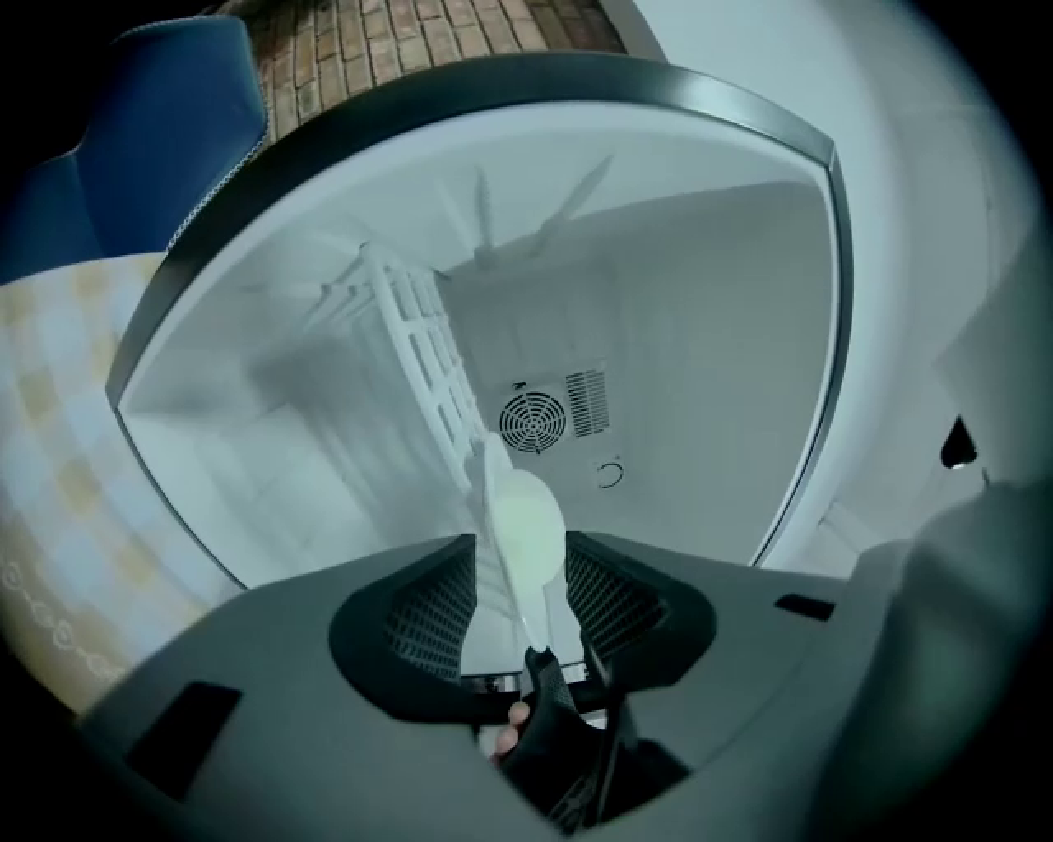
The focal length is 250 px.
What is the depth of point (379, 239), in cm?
7.5
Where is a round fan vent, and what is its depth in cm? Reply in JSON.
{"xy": [532, 421], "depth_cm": 28.6}
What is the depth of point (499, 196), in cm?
7.1
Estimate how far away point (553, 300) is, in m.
0.240
